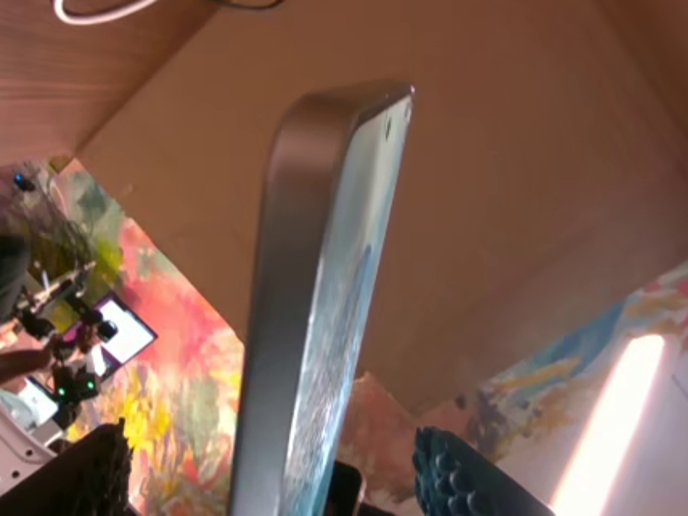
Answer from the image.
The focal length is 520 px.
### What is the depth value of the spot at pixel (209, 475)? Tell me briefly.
From the viewpoint of this photo, the spot at pixel (209, 475) is 301.1 cm away.

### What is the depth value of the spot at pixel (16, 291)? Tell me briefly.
From the viewpoint of this photo, the spot at pixel (16, 291) is 160.7 cm away.

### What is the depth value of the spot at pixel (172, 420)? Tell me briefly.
From the viewpoint of this photo, the spot at pixel (172, 420) is 287.2 cm away.

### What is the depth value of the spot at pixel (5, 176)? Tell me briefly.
From the viewpoint of this photo, the spot at pixel (5, 176) is 219.0 cm away.

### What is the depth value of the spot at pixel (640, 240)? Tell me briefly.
From the viewpoint of this photo, the spot at pixel (640, 240) is 89.3 cm away.

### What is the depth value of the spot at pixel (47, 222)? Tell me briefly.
From the viewpoint of this photo, the spot at pixel (47, 222) is 226.6 cm away.

